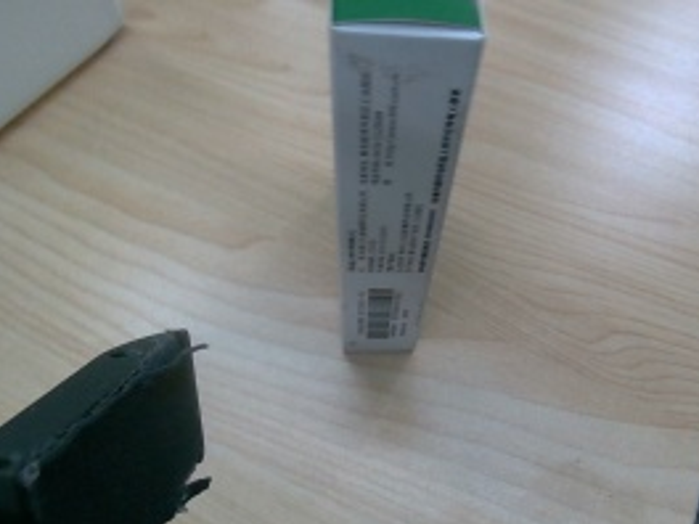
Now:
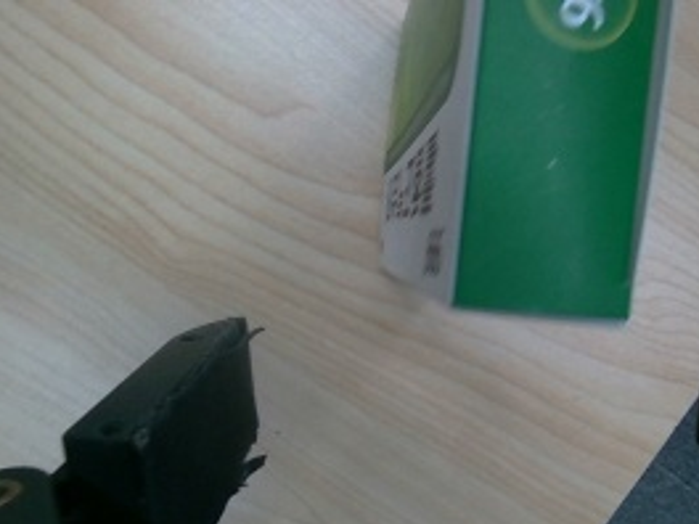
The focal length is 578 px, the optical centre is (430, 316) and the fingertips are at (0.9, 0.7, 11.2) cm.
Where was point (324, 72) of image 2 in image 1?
[282, 215]
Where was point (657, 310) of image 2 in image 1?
[632, 360]
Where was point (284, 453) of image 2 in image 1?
out of view
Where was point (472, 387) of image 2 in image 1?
[459, 463]
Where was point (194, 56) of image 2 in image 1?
[176, 217]
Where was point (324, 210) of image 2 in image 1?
[287, 313]
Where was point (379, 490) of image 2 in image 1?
out of view
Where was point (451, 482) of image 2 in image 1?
out of view
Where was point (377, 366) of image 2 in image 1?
[351, 451]
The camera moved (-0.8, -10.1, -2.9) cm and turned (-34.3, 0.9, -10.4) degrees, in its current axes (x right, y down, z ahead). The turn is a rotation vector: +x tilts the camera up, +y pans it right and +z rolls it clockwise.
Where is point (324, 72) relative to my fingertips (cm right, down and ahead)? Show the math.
Match in image 1: (282, 215)
Lens distortion: small
Corrected for the turn = (282, 215) rotated by (34.3, -0.9, 10.4) degrees = (281, -290)
Shift in y = -290 - 72 = -362 px
Pixels from centre = -290 - 316 = -606 px
Depth = (focal length · move down - pixels from centre · move ahead) / shift = (578 · (-10.1) - (-606) · (-2.9)) / (-362) = (-5837.8 - 1757.4) / (-362) = -7595.2 / (-362) = 21.0 cm
Right of the camera = (x - centre x) · depth / focal length = (324 - 430) · 21.0 / 578 = -3.9 cm
Down from the camera = (y - centre y) · depth / focal length = (72 - 316) · 21.0 / 578 = -8.9 cm
Offset = (right, down, depth) - fingertips = (-3.9, -8.9, 21.0) - (0.9, 0.7, 11.2) = (-4.8, -9.6, 9.8) cm
Between the fingers? no
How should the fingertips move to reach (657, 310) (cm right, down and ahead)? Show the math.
Match in image 1: (632, 360)
Lens distortion: small
Corrected for the turn = (632, 360) rotated by (34.3, -0.9, 10.4) degrees = (669, 30)
Shift in y = 30 - 310 = -280 px
Pixels from centre = 30 - 316 = -286 px
Depth = (focal length · move down - pixels from centre · move ahead) / shift = (578 · (-10.1) - (-286) · (-2.9)) / (-280) = (-5837.8 - 829.4) / (-280) = -6667.2 / (-280) = 23.8 cm
Right of the camera = (x - centre x) · depth / focal length = (657 - 430) · 23.8 / 578 = 9.3 cm
Down from the camera = (y - centre y) · depth / focal length = (310 - 316) · 23.8 / 578 = -0.2 cm
Offset = (right, down, depth) - fingertips = (9.3, -0.2, 23.8) - (0.9, 0.7, 11.2) = (8.4, -0.9, 12.6) cm
Between the fingers? no
